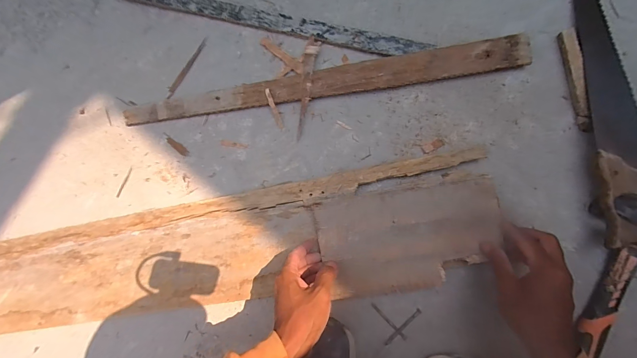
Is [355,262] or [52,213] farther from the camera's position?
[52,213]

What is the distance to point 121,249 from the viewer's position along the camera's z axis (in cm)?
50.9

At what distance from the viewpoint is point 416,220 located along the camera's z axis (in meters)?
0.417

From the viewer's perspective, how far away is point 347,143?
48.1 centimetres

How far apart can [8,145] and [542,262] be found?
0.933 meters

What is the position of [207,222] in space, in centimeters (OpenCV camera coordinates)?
(-18.6, 7.3, 48.7)

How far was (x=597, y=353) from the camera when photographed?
38.0 cm

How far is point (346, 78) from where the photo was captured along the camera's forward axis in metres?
0.470

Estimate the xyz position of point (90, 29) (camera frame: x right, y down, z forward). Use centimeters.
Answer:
(-44.9, -29.4, 57.4)

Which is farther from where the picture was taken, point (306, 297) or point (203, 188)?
point (203, 188)

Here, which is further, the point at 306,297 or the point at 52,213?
the point at 52,213

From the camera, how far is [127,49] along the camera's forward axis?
0.556m

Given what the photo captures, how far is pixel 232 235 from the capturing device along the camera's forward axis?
0.480 metres

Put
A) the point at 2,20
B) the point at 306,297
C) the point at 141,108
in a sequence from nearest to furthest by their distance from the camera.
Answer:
1. the point at 306,297
2. the point at 141,108
3. the point at 2,20

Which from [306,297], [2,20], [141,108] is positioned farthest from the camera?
[2,20]

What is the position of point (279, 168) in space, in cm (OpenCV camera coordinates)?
(-6.7, -1.8, 49.7)

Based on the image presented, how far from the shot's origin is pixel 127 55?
0.557 m

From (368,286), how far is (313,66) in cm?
35.9

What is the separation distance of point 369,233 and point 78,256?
1.693 ft

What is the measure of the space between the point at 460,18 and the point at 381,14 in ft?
0.419

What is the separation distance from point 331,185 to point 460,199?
18.6cm

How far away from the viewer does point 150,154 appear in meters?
0.534

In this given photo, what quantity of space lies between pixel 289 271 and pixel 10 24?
2.578 feet
